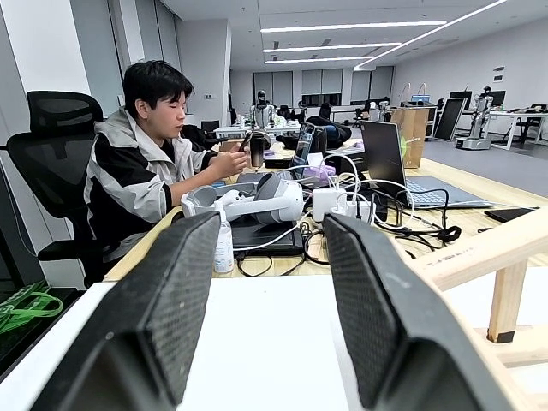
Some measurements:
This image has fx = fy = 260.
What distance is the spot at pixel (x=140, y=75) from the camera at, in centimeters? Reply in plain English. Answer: The range from the camera to the spot at pixel (x=140, y=75) is 85.4 centimeters.
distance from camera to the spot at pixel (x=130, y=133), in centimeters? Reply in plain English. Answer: In camera coordinates, the spot at pixel (x=130, y=133) has a depth of 88.0 centimeters.
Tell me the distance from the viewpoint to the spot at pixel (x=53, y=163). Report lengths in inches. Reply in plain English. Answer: The spot at pixel (x=53, y=163) sits 39.5 inches from the camera.
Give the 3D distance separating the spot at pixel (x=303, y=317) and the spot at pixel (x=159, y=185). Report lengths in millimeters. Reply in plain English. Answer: A straight line from the spot at pixel (x=303, y=317) to the spot at pixel (x=159, y=185) would be 684 millimeters long.
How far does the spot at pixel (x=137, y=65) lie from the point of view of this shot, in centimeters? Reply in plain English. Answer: The spot at pixel (x=137, y=65) appears at a camera distance of 86.7 centimeters.
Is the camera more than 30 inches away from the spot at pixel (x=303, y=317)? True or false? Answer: false
